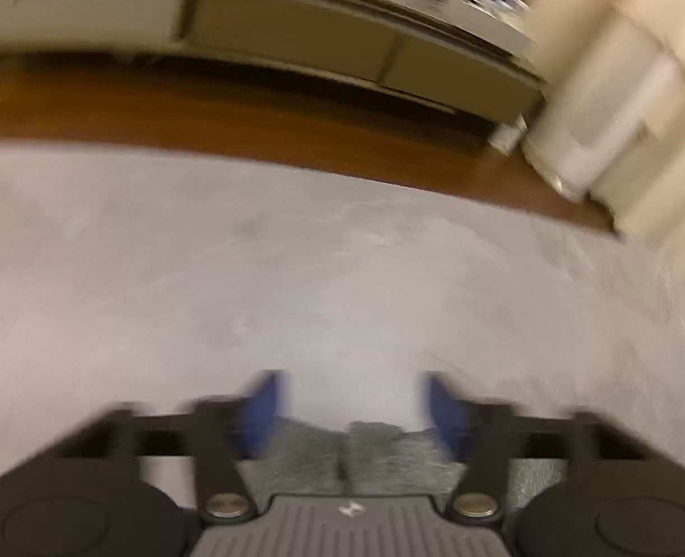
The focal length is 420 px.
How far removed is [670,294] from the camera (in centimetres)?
48.5

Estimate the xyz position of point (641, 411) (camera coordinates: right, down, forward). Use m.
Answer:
(0.276, 0.123, 0.302)

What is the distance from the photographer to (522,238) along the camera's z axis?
0.385 meters

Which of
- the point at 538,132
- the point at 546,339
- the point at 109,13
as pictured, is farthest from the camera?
the point at 538,132

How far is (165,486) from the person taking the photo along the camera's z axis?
0.153 m

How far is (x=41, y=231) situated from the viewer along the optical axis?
0.203 m

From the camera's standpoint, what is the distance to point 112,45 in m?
0.895

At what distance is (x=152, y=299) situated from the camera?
209 millimetres

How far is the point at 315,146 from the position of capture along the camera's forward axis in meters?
1.130

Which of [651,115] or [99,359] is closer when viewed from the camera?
[99,359]

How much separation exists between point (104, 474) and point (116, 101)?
1.192m

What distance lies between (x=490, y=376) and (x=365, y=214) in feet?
0.488

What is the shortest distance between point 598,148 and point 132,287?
1776 millimetres

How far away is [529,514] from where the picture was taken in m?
0.053

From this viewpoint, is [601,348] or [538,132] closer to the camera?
[601,348]

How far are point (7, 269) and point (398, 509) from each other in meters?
0.235

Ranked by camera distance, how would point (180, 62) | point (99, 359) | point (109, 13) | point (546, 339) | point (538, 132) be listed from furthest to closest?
point (538, 132) → point (180, 62) → point (109, 13) → point (546, 339) → point (99, 359)

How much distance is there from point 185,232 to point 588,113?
1690 millimetres

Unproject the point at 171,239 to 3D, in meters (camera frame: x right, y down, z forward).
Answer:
(-0.102, -0.024, 0.236)

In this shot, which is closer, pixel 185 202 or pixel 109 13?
pixel 185 202

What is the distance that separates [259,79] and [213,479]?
4.614 feet

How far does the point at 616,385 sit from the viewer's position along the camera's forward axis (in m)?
0.309

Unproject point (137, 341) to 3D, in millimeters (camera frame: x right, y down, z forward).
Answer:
(-103, 31, 192)
